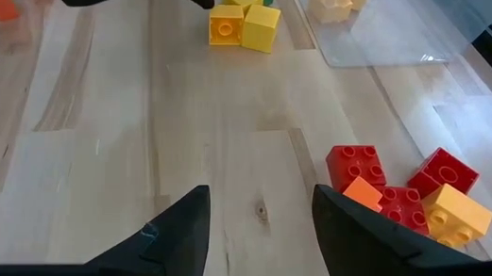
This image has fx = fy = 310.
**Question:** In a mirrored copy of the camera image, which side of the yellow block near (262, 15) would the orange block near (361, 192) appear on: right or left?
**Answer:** Left.

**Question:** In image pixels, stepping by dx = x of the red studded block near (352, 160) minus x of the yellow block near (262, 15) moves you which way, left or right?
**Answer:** Right.

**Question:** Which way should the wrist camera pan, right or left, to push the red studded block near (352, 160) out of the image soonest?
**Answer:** Left.

